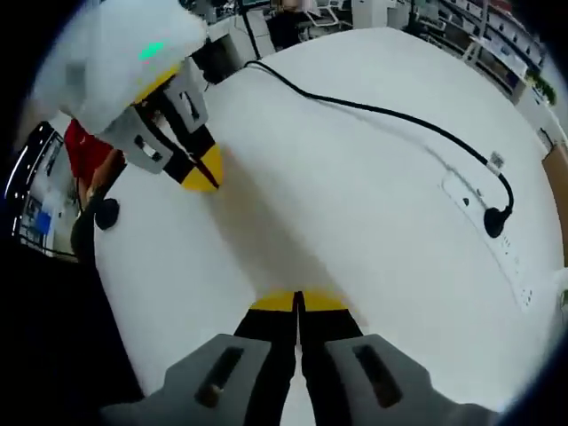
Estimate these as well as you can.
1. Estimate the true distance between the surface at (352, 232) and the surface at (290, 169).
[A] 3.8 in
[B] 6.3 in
A
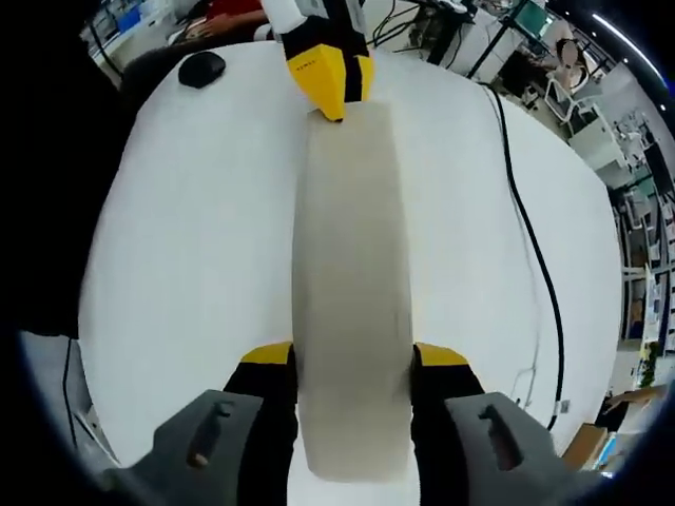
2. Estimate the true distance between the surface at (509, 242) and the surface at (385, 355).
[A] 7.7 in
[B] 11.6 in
A
